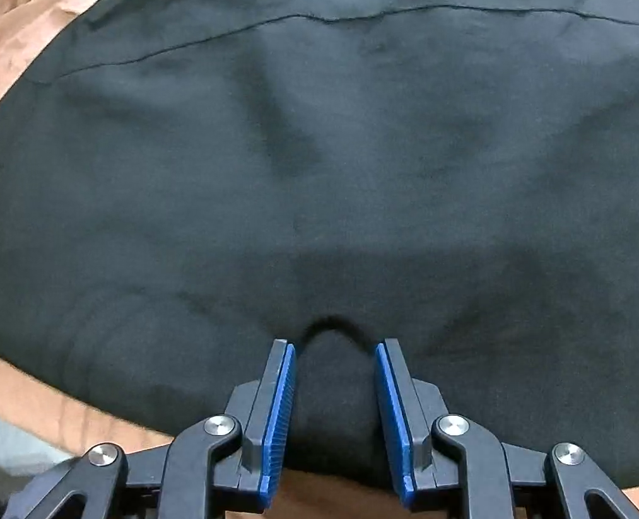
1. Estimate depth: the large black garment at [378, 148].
Somewhere near 13.7 centimeters.
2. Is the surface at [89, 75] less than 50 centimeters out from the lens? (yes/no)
Yes.
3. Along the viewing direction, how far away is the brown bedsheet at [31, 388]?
Somewhere near 14.6 centimeters.
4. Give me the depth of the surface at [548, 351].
Somewhere near 10.4 centimeters.
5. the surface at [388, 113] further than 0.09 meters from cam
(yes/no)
Yes.
